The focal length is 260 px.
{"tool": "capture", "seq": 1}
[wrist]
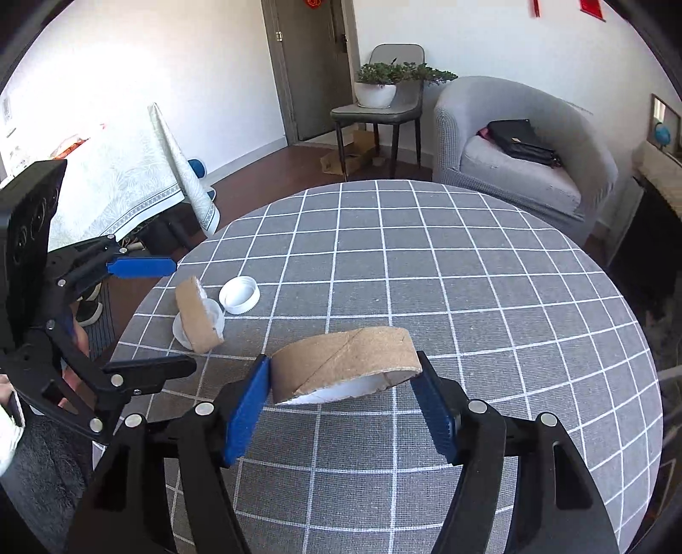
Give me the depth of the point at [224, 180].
179 centimeters
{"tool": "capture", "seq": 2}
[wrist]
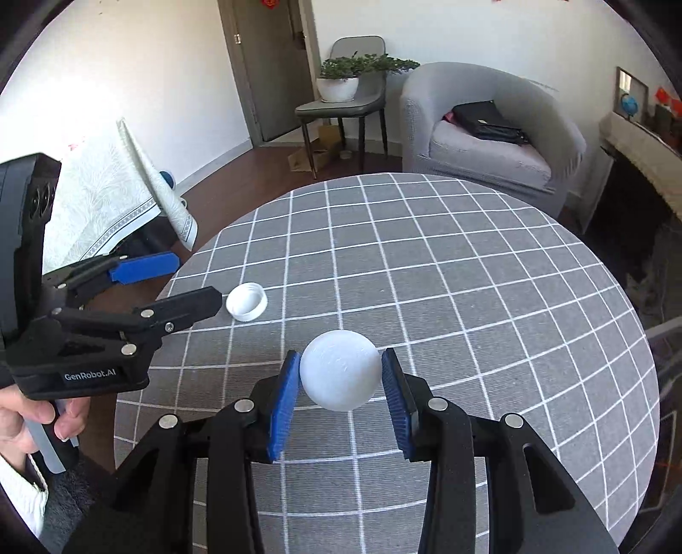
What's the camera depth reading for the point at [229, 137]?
182 centimeters
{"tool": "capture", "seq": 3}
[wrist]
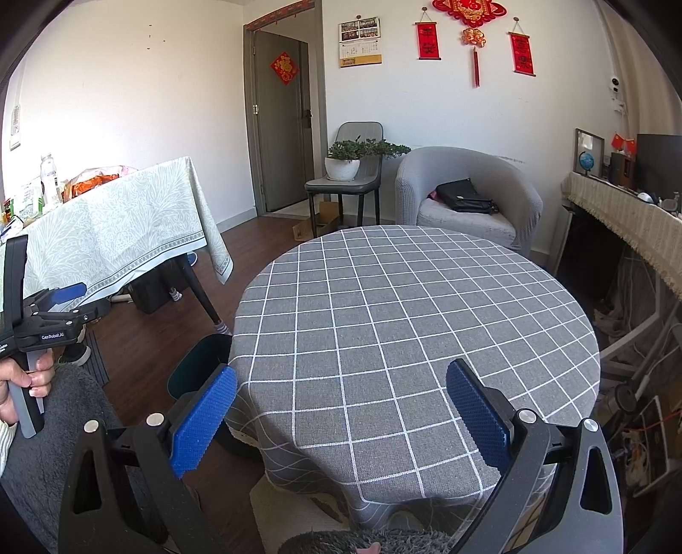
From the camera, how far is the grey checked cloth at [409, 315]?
28 centimeters
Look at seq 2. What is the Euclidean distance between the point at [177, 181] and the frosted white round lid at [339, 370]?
214 centimeters
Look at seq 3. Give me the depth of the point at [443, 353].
23 centimeters
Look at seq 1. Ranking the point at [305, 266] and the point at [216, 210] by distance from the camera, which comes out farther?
the point at [216, 210]
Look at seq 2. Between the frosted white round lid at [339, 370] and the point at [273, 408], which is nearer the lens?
the point at [273, 408]
